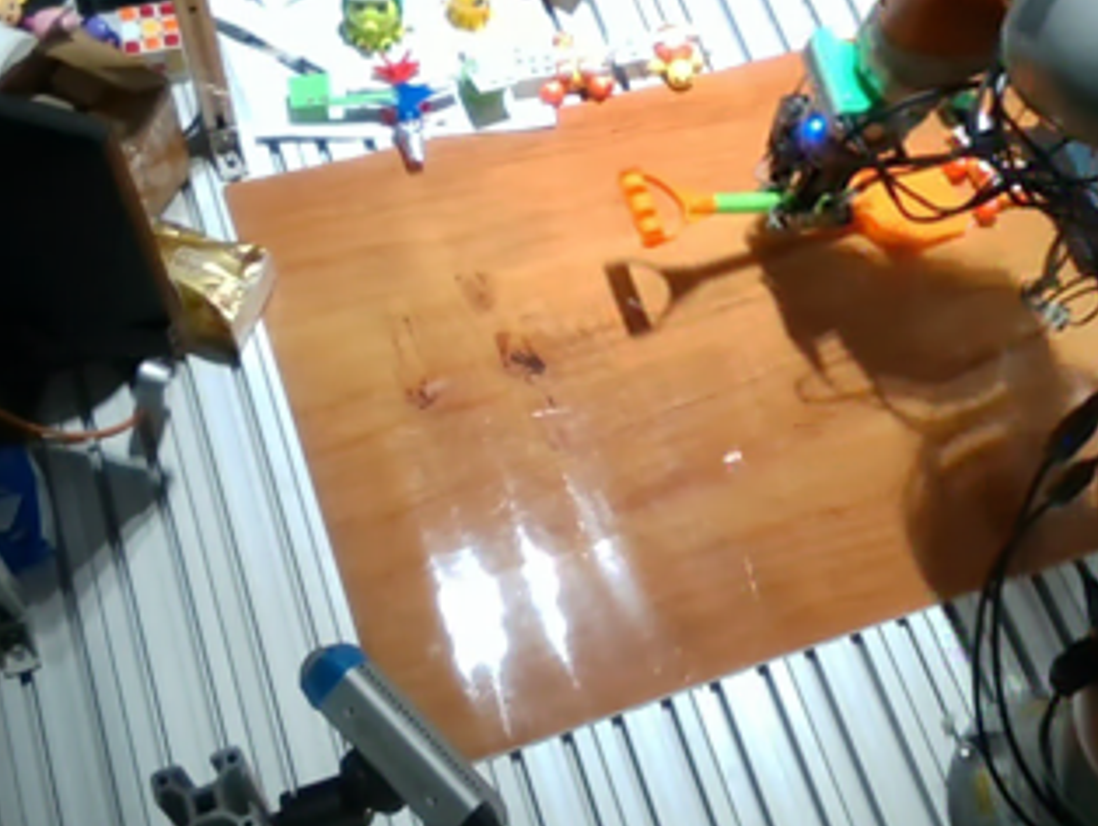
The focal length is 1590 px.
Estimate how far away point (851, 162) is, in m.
1.372
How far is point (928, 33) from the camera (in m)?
1.191
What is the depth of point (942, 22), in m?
1.173
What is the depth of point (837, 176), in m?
1.395
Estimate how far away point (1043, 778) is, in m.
1.174
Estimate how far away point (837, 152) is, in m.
1.364
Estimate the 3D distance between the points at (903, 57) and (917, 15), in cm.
5.1
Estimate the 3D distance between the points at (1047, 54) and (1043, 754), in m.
0.521
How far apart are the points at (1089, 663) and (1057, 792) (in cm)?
21.8
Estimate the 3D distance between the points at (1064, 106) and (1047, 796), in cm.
51.3
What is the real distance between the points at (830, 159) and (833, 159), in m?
0.003
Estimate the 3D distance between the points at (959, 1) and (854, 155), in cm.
23.4
